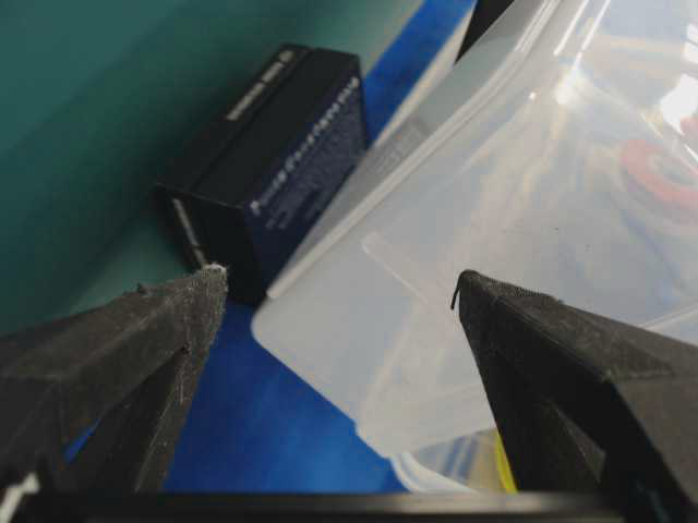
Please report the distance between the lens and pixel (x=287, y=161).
34.9cm.
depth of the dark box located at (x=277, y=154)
34.2cm.
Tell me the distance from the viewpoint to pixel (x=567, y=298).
36.5cm.
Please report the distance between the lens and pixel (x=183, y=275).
40.5cm.
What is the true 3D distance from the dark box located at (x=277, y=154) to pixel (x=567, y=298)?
16.9cm.
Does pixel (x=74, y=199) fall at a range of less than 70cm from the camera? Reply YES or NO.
YES.
